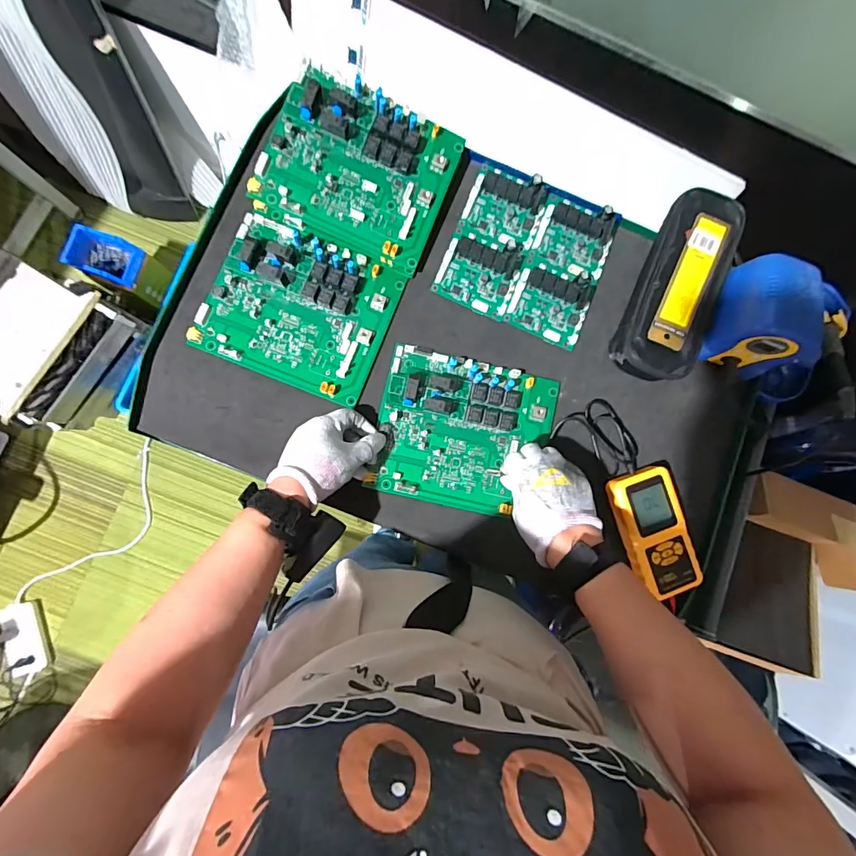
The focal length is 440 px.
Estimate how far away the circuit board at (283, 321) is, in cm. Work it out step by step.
Opposite edges: (217, 274), (382, 341)
Physical span ≈ 20.5 cm
Span in the image = √((382 - 217)² + (341 - 274)²) = 178 px
Depth = focal length × physical span / span in the image = 440 × 20.5 / 178 = 50.7 cm
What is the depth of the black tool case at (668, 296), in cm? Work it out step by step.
Opposite edges: (720, 194), (641, 378)
Physical span ≈ 24.2 cm
Span in the image = √((720 - 641)² + (378 - 194)²) = 200 px
Depth = focal length × physical span / span in the image = 440 × 24.2 / 200 = 53.2 cm
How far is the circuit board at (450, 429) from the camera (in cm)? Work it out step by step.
Opposite edges: (381, 395), (548, 434)
Physical span ≈ 19.7 cm
Span in the image = √((548 - 381)² + (434 - 395)²) = 171 px
Depth = focal length × physical span / span in the image = 440 × 19.7 / 171 = 50.7 cm
